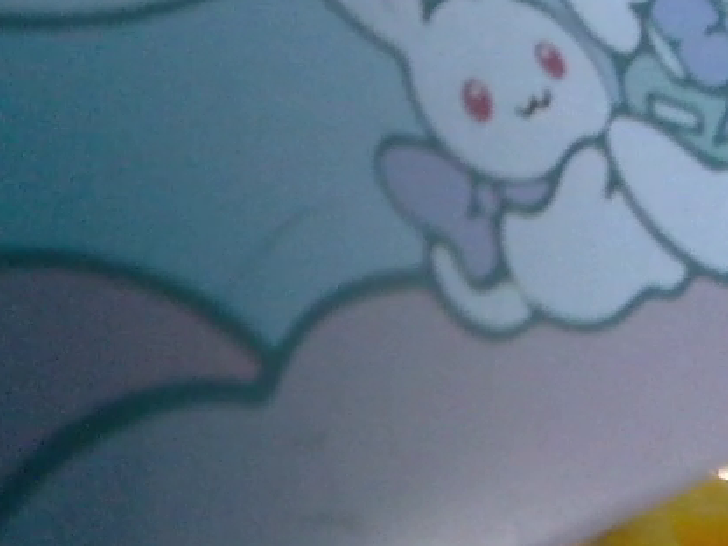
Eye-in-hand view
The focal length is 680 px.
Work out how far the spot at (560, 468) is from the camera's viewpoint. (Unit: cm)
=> 4.9 cm
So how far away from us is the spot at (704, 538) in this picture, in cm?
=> 7.0 cm
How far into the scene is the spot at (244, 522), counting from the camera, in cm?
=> 4.3 cm
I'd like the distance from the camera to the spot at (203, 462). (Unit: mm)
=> 43 mm
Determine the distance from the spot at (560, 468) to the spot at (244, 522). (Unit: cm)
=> 2.2 cm
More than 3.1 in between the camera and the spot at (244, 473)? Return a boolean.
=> false
